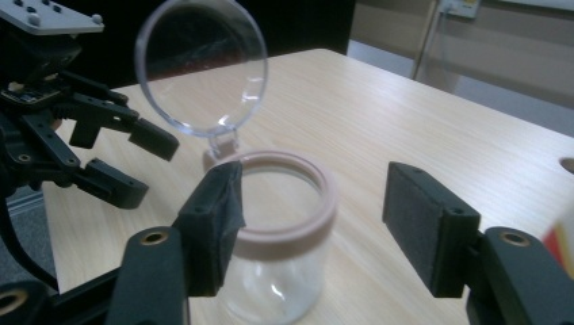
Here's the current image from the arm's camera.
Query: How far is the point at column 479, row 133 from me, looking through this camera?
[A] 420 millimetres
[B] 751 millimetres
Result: A
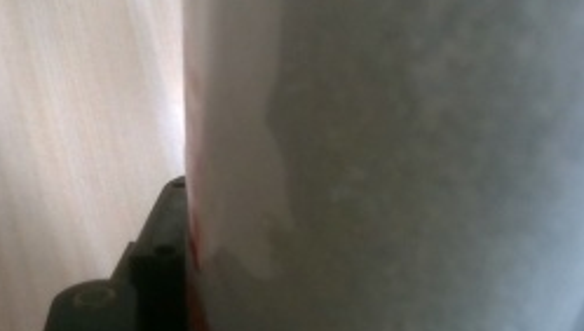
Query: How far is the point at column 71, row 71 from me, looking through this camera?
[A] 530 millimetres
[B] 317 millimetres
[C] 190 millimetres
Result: C
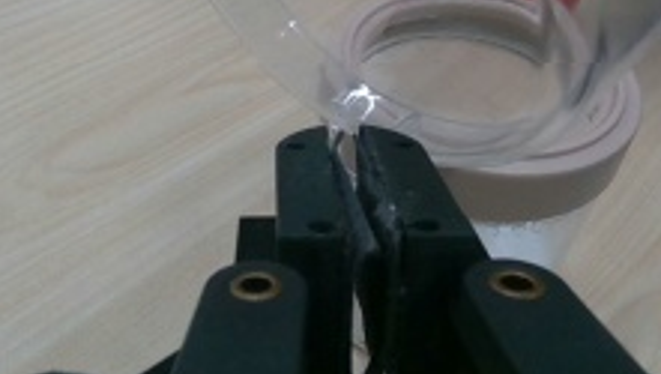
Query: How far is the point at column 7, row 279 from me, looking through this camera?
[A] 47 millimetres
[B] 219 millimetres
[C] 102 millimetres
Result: B
